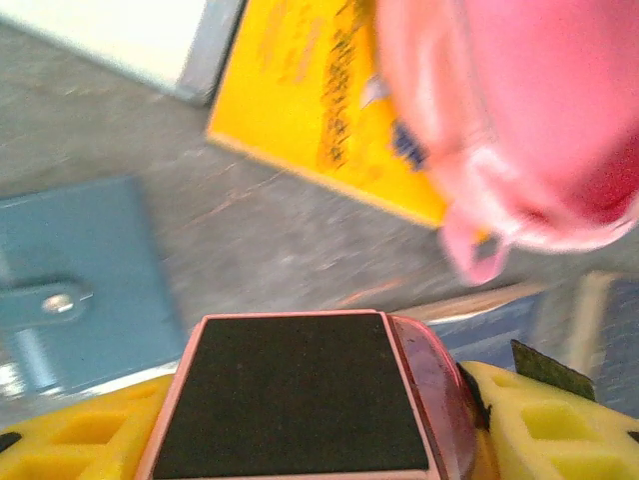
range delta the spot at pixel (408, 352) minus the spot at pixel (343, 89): -6 in.
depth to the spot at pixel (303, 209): 10 in.
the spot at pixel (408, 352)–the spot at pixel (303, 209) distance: 7 in.
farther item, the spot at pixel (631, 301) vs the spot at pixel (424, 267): The spot at pixel (631, 301).
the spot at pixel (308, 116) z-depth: 9 in.
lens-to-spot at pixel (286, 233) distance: 10 in.
